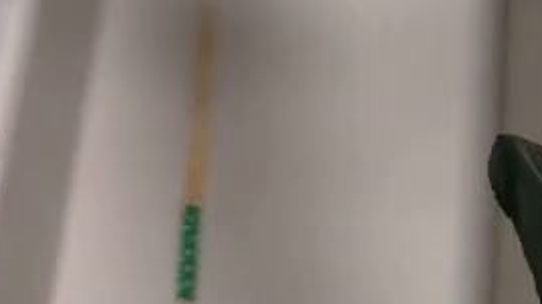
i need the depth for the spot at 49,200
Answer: 45.8 centimetres
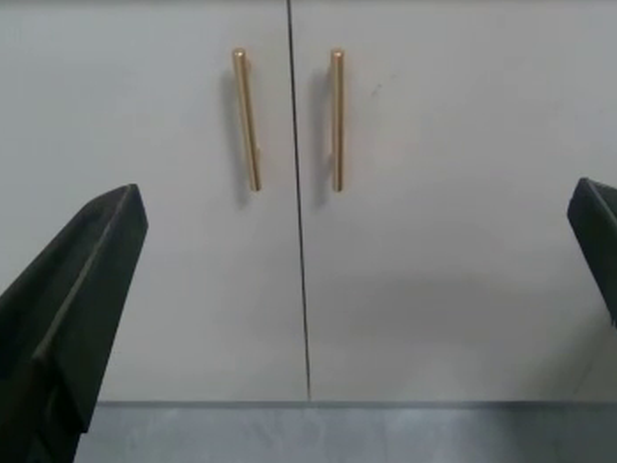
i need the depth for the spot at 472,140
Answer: 57.2 centimetres
